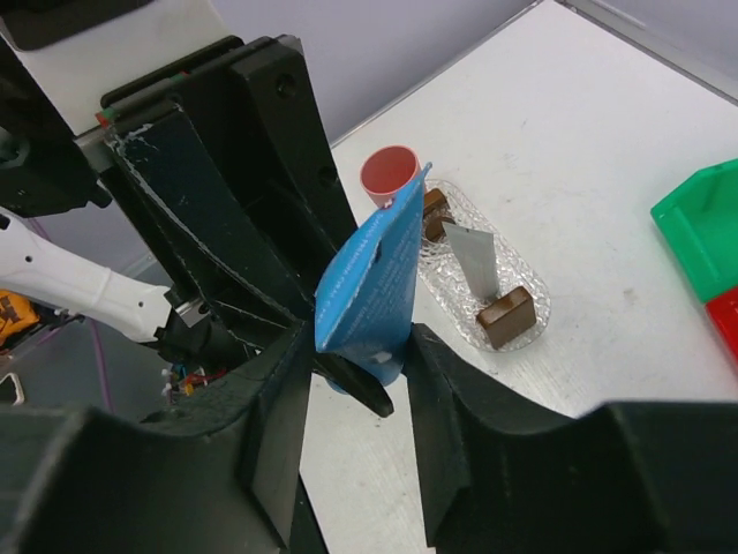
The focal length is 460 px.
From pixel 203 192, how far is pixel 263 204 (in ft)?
0.130

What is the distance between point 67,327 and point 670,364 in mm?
956

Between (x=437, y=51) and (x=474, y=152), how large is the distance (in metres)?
0.255

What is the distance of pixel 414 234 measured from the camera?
10.1 cm

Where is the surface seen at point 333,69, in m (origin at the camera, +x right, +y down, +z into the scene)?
(-0.054, -0.341, 0.750)

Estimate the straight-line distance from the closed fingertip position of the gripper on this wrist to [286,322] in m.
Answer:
0.030

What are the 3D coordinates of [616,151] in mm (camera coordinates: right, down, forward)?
(326, -161, 587)

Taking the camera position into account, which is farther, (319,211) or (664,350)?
(664,350)

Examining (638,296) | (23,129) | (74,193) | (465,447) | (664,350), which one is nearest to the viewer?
(465,447)

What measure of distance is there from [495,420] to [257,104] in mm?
114

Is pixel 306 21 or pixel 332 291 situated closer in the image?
pixel 332 291

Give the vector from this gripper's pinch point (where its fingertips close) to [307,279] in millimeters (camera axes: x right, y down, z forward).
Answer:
(-20, -17, 30)

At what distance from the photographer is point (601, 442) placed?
0.034m

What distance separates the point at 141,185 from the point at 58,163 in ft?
0.445

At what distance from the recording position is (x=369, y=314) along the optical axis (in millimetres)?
102

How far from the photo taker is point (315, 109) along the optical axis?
15.0 centimetres

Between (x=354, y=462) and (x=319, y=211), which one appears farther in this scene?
(x=354, y=462)

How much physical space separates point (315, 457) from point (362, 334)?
0.505 m

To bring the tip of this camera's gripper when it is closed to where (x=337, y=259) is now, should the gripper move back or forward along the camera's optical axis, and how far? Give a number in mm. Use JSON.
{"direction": "back", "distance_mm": 44}

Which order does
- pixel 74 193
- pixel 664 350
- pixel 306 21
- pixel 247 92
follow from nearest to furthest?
pixel 247 92 → pixel 74 193 → pixel 664 350 → pixel 306 21

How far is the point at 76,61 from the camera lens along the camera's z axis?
4.76 inches

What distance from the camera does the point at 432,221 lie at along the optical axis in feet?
1.869

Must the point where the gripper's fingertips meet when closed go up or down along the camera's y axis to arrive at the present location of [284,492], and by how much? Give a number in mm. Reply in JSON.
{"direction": "down", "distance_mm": 29}

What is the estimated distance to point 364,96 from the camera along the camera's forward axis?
0.810m

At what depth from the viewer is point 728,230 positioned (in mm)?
493

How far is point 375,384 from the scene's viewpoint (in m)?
0.157

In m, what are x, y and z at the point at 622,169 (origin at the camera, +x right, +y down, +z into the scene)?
(0.326, -0.135, 0.573)
